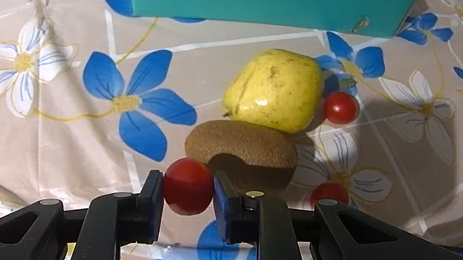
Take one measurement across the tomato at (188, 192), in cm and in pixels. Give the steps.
Physical span ≈ 2.5 cm
Edges: (188, 158), (188, 215)
Apparent span = 215 − 158 = 57 px
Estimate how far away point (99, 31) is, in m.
0.299
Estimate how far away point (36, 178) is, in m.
0.216
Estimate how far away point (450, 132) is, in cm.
25.1
